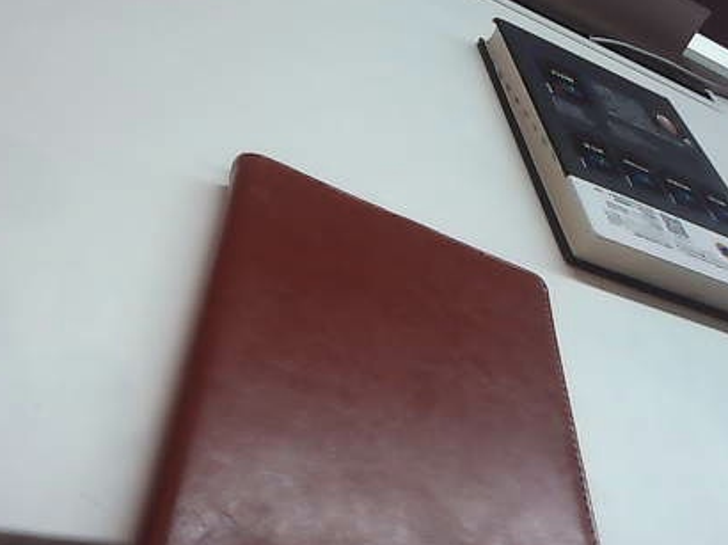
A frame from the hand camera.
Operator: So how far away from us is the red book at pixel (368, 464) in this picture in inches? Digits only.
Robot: 9.5
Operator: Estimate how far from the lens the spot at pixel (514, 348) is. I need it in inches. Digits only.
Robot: 12.6
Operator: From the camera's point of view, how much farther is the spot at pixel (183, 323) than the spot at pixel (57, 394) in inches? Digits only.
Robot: 1.7
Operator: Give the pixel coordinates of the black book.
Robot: (634, 173)
